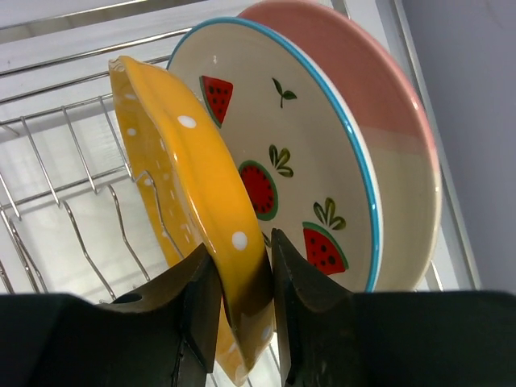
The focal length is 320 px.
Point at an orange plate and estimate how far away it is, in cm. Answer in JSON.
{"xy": [189, 185], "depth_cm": 11.0}
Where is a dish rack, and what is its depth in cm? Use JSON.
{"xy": [72, 173], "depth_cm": 27.9}
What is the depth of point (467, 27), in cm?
33.3
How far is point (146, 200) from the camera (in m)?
0.262
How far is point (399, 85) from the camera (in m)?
0.129
